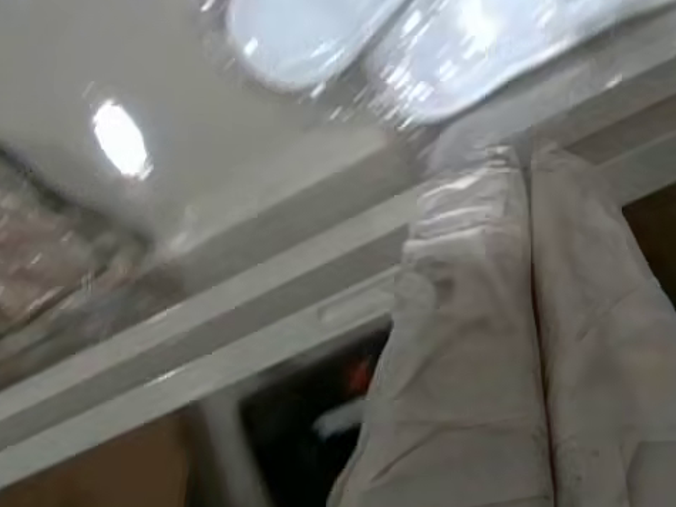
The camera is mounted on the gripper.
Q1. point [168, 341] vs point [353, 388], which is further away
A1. point [353, 388]

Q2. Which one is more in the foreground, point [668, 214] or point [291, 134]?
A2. point [291, 134]

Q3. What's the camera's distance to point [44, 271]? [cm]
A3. 64.4

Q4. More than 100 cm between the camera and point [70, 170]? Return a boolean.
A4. False

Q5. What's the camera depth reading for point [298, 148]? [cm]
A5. 61.0

